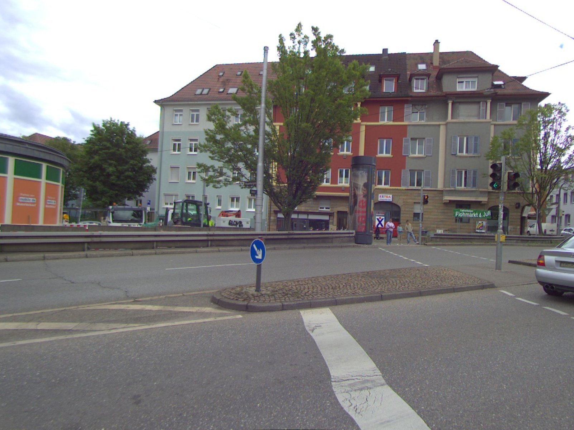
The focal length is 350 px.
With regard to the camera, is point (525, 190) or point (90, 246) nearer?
point (90, 246)

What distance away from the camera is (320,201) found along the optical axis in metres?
38.7

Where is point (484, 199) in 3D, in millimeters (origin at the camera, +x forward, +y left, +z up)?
(34744, -19657, 1504)

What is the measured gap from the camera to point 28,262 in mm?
9224

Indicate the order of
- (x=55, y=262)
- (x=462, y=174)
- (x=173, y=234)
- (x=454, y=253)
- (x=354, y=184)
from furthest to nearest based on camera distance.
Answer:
(x=462, y=174), (x=354, y=184), (x=454, y=253), (x=173, y=234), (x=55, y=262)

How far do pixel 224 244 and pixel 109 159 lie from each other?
33828 millimetres

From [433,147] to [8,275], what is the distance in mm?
36417

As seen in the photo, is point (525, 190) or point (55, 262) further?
point (525, 190)

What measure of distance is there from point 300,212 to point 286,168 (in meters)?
21.9

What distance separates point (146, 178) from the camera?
44.2 m

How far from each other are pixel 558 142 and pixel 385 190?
49.3ft

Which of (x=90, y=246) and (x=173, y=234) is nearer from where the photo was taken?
(x=90, y=246)

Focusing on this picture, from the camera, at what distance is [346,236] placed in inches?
735

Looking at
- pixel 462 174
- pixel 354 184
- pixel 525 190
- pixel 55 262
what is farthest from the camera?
pixel 462 174

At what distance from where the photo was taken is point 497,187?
1067 centimetres

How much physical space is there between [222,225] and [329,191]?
24.3 meters

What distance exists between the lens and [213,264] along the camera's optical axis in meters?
9.77

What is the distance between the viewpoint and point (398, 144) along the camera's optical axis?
3693 centimetres

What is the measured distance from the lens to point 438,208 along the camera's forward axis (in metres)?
35.8

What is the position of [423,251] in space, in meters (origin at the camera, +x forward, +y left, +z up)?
(15.80, -6.18, -1.58)

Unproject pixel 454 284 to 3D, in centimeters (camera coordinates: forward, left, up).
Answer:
(741, -357, -142)

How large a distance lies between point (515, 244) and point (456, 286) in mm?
18782

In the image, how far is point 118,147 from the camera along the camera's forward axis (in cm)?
4182
